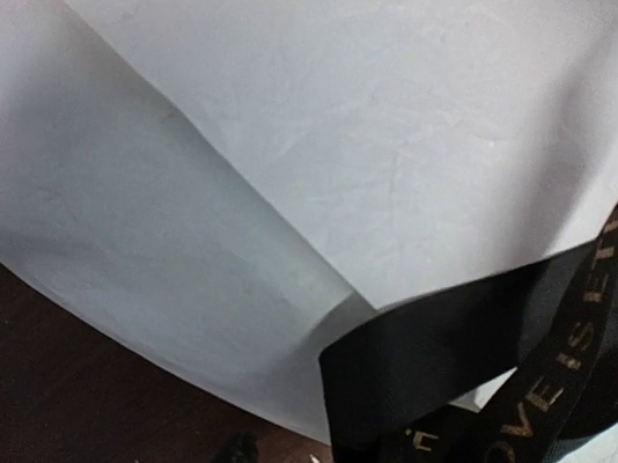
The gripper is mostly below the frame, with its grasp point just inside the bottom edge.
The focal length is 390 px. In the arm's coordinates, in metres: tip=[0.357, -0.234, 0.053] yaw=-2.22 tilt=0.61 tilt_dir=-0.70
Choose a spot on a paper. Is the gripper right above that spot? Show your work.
Paper: pixel (79, 177)
Spot straight below the gripper: (314, 412)
Gap right in the picture ≈ -0.065 m
Gap up in the picture ≈ 0.070 m
Picture right, in the arm's axes = (cos(yaw), sin(yaw)) = (cos(-2.22), sin(-2.22)) = (-0.605, -0.797)
Picture up, in the arm's axes = (-sin(yaw), cos(yaw)) = (0.797, -0.605)
Move = gap right * picture right + gap up * picture up = -0.065 * (-0.605, -0.797) + 0.070 * (0.797, -0.605) = (0.095, 0.009) m
Target = tip + move = (0.357, -0.234) + (0.095, 0.009) = (0.452, -0.225) m
Distance to move = sqrt(0.095^2 + 0.009^2) = 0.095 m
Lined up (within 0.02 m)? 0.095 >= 0.02, so no
